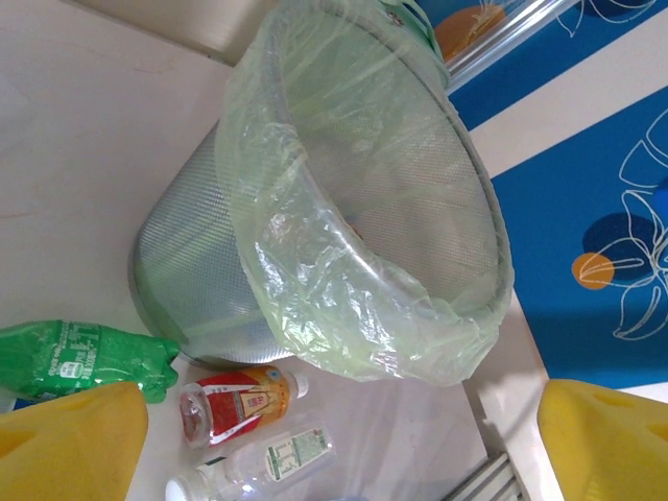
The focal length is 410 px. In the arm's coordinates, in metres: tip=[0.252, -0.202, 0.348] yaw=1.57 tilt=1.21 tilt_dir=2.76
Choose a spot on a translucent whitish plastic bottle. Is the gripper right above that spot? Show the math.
Translucent whitish plastic bottle: at (272, 463)
Spot straight below the gripper: (21, 490)
Offset right in the image ≈ 0.176 m
Offset up in the image ≈ 0.026 m
Image right, in the arm's axes = (cos(yaw), sin(yaw)) = (cos(1.57), sin(1.57)) = (0.001, 1.000)
Image up, in the arm's axes = (-sin(yaw), cos(yaw)) = (-1.000, 0.001)
Move = offset right × image right + offset up × image up = 0.176 × (0.001, 1.000) + 0.026 × (-1.000, 0.001) = (-0.026, 0.176) m
Goal = tip + move = (0.252, -0.202) + (-0.026, 0.176) = (0.226, -0.026) m
Length of the move = √((-0.026)² + 0.176²) = 0.178 m
Lined up (within 0.02 m)? 0.178 ≥ 0.02, so no
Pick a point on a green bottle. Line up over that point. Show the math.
Green bottle: at (52, 359)
Spot straight below the gripper: (21, 490)
Offset right in the image ≈ -0.021 m (as if seen from straight overhead; perspective puts the point's pixel right of the landing spot)
Offset up in the image ≈ 0.075 m
Image right, in the arm's axes = (cos(yaw), sin(yaw)) = (cos(1.57), sin(1.57)) = (0.001, 1.000)
Image up, in the arm's axes = (-sin(yaw), cos(yaw)) = (-1.000, 0.001)
Move = offset right × image right + offset up × image up = -0.021 × (0.001, 1.000) + 0.075 × (-1.000, 0.001) = (-0.075, -0.021) m
Goal = tip + move = (0.252, -0.202) + (-0.075, -0.021) = (0.177, -0.223) m
Length of the move = √((-0.075)² + (-0.021)²) = 0.078 m
Already lined up (within 0.02 m)? 0.078 ≥ 0.02, so no
